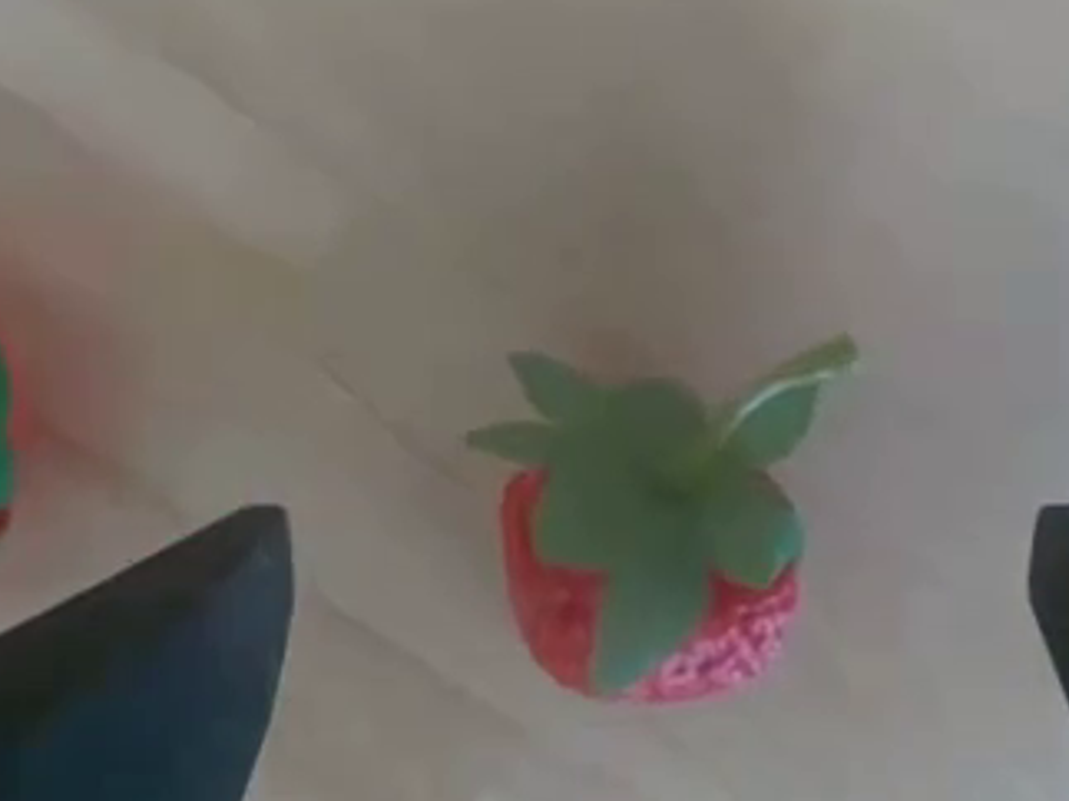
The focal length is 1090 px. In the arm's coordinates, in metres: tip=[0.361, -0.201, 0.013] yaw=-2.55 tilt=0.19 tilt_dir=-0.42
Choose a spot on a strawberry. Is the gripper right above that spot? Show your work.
Strawberry: at (653, 524)
Spot straight below the gripper: (684, 576)
Gap right in the image: about -0.003 m
Gap up in the image: about 0.008 m
Image right, in the arm's axes = (cos(yaw), sin(yaw)) = (cos(-2.55), sin(-2.55)) = (-0.830, -0.558)
Image up, in the arm's axes = (-sin(yaw), cos(yaw)) = (0.558, -0.830)
Move = gap right * image right + gap up * image up = -0.003 * (-0.830, -0.558) + 0.008 * (0.558, -0.830) = (0.007, -0.005) m
New position = tip + move = (0.361, -0.201) + (0.007, -0.005) = (0.368, -0.206) m
Length of the move = sqrt(0.007^2 + (-0.005)^2) = 0.009 m
Lined up (within 0.02 m)? 0.009 < 0.02, so yes
